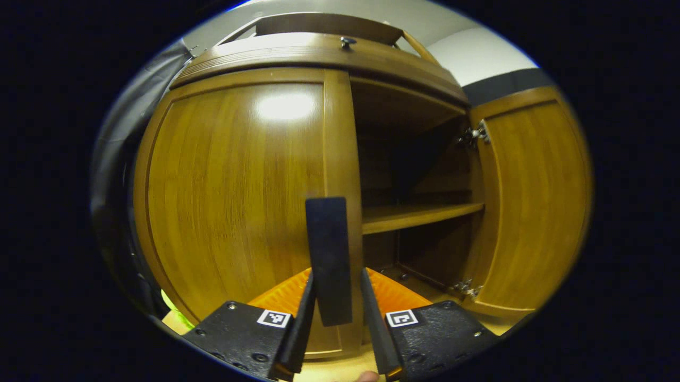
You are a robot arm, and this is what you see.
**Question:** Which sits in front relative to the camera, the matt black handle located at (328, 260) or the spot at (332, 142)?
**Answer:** the matt black handle located at (328, 260)

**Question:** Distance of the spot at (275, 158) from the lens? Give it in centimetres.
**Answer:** 13.7 centimetres

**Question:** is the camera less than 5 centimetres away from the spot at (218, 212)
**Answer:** no

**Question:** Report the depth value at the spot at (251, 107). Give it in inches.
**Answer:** 5.1 inches

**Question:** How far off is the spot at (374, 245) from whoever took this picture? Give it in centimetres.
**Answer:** 52.9 centimetres

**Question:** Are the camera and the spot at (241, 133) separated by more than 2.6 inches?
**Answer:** yes

